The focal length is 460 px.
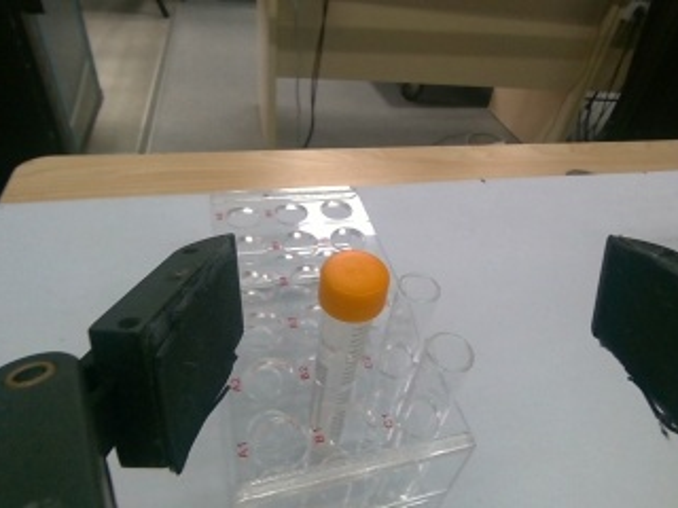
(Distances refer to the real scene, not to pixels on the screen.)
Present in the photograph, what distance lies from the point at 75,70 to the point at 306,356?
5.470ft

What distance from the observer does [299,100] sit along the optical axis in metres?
2.051

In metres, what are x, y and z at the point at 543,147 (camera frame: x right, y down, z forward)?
(0.247, -0.129, 0.537)

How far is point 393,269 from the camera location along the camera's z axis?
31.6 centimetres

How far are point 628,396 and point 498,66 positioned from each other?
61.15 inches

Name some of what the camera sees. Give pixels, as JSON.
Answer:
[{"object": "clear rack", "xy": [289, 375]}]

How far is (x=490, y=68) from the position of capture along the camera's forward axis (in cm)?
156.2

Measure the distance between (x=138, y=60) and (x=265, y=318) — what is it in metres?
2.540

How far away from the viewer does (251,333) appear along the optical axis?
18.2cm

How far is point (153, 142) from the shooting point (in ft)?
5.691

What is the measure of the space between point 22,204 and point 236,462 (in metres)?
0.289

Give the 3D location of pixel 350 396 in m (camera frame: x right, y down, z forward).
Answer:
(0.004, 0.050, 0.161)

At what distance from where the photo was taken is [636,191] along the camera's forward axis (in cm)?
43.8

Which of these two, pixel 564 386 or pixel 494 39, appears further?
pixel 494 39

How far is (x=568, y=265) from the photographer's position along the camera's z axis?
34.0 cm

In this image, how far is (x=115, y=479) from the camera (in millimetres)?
202

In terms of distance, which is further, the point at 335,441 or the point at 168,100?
the point at 168,100
